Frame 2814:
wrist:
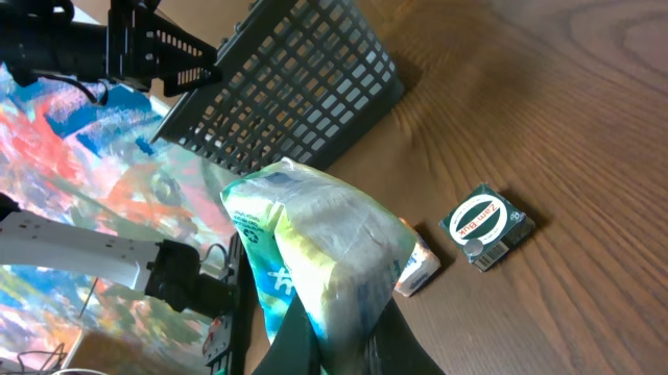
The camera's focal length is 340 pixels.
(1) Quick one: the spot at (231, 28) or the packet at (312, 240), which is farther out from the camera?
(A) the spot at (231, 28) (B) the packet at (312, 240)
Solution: (A) the spot at (231, 28)
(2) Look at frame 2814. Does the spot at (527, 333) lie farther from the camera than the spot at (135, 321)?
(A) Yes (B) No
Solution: (B) No
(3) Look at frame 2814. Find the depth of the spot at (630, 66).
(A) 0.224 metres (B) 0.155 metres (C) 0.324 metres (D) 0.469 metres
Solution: (C) 0.324 metres
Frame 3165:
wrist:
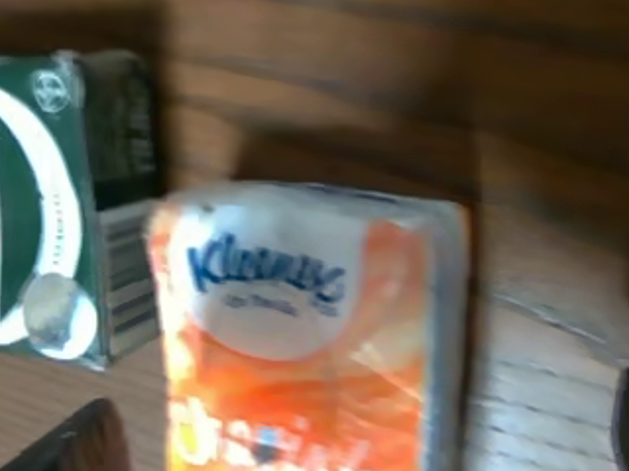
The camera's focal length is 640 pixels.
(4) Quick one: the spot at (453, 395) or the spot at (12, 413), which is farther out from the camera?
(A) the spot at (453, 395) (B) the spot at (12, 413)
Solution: (B) the spot at (12, 413)
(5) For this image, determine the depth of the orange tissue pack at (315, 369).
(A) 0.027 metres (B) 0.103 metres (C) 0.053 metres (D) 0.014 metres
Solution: (B) 0.103 metres
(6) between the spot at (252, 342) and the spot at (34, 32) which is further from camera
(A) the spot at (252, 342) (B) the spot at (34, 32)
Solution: (B) the spot at (34, 32)
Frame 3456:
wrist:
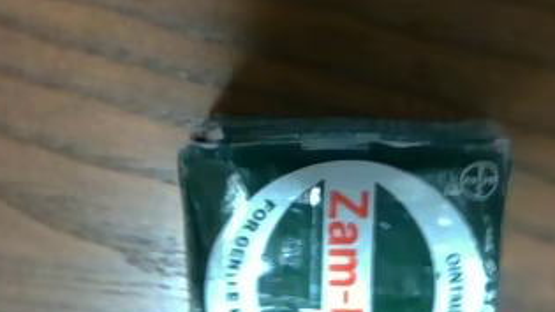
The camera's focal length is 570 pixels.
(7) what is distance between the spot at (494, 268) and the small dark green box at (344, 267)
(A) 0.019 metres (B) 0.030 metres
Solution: (B) 0.030 metres
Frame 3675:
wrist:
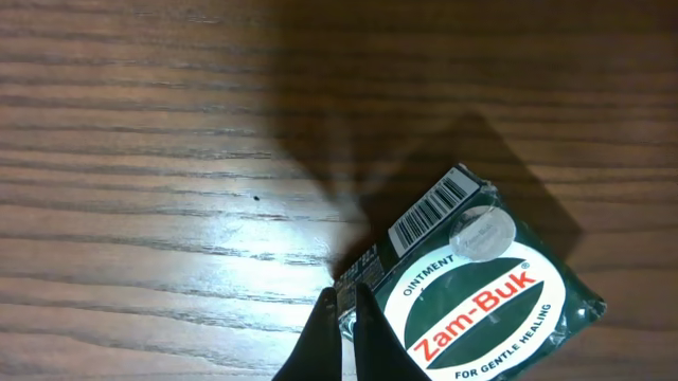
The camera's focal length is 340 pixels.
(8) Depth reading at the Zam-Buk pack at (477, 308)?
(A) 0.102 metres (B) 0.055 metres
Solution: (A) 0.102 metres
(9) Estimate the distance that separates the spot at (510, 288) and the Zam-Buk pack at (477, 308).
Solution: 0.011 metres
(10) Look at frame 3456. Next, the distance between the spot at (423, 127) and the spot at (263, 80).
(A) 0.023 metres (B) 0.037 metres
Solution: (B) 0.037 metres
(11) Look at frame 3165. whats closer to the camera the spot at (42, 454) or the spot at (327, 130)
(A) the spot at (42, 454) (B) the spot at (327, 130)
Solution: (A) the spot at (42, 454)
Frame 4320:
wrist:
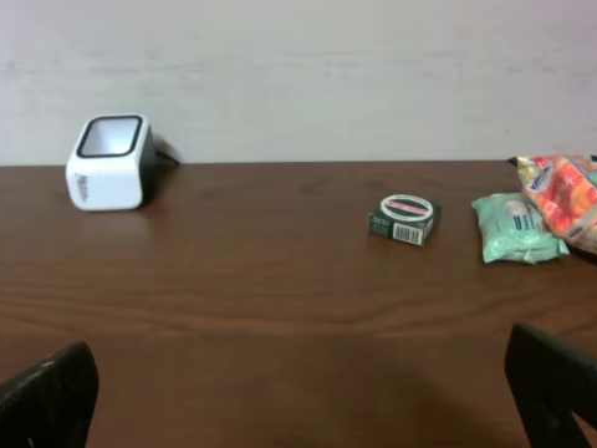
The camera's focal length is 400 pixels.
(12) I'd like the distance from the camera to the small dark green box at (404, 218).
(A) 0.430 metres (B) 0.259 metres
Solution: (A) 0.430 metres
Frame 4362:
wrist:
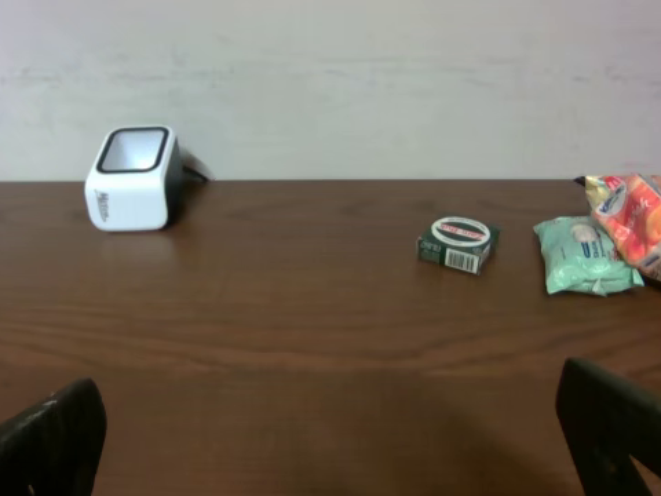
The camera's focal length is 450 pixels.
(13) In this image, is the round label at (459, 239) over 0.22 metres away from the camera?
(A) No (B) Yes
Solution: (B) Yes
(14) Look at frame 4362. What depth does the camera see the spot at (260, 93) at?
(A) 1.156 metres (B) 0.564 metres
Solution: (B) 0.564 metres
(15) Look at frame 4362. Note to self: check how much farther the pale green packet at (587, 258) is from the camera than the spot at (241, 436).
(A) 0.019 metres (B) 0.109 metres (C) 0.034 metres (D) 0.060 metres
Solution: (B) 0.109 metres
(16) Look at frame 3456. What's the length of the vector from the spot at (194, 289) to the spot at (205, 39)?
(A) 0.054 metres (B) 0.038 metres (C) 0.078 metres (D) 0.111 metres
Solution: (A) 0.054 metres
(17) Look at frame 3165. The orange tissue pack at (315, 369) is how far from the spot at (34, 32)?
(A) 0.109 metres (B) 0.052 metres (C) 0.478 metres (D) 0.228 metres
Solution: (A) 0.109 metres
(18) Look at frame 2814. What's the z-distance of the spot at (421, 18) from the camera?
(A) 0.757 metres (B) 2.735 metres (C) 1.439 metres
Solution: (A) 0.757 metres
